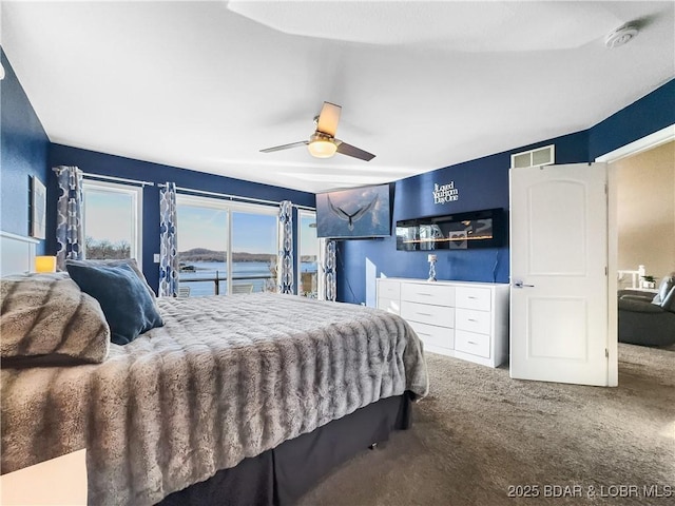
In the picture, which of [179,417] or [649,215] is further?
[649,215]

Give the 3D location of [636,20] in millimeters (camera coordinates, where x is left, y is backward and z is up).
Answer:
(-1711, -1673, 1331)

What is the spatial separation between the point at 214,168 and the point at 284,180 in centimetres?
117

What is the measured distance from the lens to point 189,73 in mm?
2156

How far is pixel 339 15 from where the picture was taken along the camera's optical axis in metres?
1.62

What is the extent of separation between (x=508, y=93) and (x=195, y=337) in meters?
2.91

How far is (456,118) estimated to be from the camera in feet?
9.40

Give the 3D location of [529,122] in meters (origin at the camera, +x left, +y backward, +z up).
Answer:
(-1.95, -2.96, 1.32)

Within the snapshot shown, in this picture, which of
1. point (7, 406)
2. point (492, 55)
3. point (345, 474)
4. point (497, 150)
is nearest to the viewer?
point (7, 406)

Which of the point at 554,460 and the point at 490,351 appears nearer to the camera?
the point at 554,460

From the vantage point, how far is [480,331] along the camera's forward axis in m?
3.43

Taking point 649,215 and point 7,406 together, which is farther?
point 649,215

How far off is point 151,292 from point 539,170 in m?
3.63

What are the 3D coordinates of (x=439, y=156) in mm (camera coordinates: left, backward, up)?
(-1388, -3988, 1317)

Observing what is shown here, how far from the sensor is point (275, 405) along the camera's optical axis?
135 cm

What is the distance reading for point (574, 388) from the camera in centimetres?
272

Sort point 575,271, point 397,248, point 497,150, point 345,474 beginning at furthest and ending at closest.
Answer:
1. point 397,248
2. point 497,150
3. point 575,271
4. point 345,474

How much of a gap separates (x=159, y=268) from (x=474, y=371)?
14.2 feet

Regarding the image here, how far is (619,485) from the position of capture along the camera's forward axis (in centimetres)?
153

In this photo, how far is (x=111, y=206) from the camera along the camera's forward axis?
4062mm

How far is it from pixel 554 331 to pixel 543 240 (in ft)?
2.95

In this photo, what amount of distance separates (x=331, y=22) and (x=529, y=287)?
9.45ft

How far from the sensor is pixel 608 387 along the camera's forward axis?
2.71 metres
